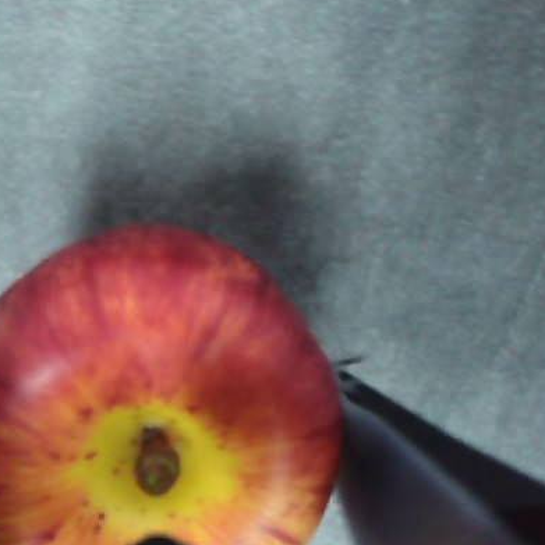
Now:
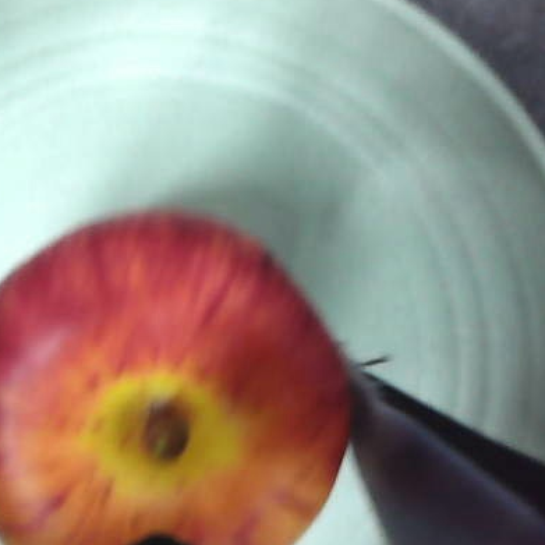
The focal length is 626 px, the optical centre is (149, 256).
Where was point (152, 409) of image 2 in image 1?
moved
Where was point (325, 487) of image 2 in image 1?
moved
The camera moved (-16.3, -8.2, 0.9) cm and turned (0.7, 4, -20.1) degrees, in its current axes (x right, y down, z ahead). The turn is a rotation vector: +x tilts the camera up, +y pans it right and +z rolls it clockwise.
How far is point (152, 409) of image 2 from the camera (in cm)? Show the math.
Match in image 1: it moved, so can't triangulate
Estimated depth ≈ 9.3 cm
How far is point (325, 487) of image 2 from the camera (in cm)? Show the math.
Match in image 1: it moved, so can't triangulate
Estimated depth ≈ 10.1 cm
